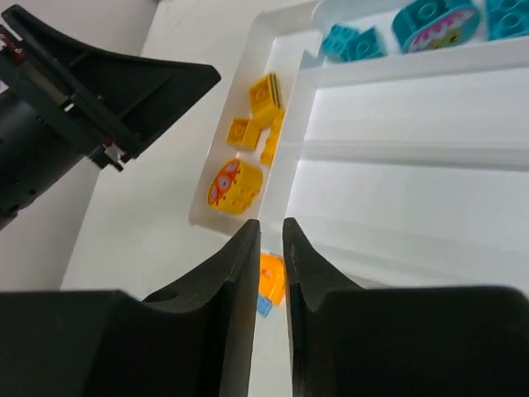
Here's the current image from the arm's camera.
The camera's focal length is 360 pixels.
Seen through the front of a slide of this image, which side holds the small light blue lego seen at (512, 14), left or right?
right
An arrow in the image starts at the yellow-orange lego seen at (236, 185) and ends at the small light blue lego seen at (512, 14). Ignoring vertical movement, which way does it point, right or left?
right
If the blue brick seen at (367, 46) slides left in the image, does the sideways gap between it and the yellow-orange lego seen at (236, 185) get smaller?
yes
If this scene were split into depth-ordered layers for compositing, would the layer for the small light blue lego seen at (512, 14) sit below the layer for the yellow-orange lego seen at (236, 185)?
no
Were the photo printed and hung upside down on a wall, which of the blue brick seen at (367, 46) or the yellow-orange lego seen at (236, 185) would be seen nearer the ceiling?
the yellow-orange lego
